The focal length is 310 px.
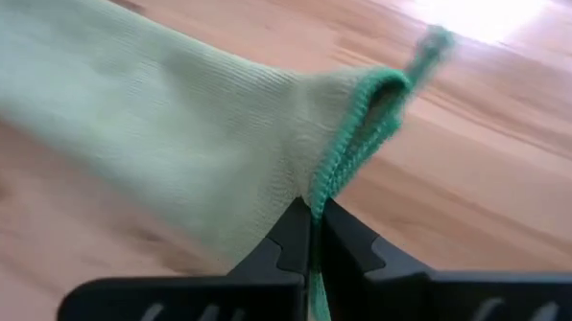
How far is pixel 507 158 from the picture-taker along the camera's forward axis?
187 mm

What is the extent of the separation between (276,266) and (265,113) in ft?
0.424

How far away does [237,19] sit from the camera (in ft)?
0.732

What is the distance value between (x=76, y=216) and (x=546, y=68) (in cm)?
31.1

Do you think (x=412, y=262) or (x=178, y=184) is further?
(x=178, y=184)

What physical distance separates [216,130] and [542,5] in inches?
9.98

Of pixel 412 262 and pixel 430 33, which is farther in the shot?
pixel 430 33

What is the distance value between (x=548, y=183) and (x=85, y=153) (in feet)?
0.895

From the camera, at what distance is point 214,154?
18.0cm

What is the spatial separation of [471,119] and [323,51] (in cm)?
10.5

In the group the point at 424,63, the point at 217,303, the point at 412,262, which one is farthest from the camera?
the point at 424,63

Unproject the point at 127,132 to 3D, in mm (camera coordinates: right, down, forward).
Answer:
(-95, -17, 184)

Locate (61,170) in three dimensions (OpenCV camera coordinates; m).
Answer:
(-0.134, 0.006, 0.184)

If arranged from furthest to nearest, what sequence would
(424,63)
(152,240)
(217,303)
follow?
1. (424,63)
2. (152,240)
3. (217,303)

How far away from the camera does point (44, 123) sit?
0.611ft

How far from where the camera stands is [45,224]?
173mm

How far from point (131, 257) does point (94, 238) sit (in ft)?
0.081

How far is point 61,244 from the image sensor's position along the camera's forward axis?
16.9 cm

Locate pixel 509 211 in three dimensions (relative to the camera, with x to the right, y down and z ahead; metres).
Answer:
(0.127, 0.029, 0.176)

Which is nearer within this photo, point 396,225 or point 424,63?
point 396,225

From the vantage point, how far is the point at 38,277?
163mm

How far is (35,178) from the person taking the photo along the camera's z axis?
18.2 cm

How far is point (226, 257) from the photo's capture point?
163 mm
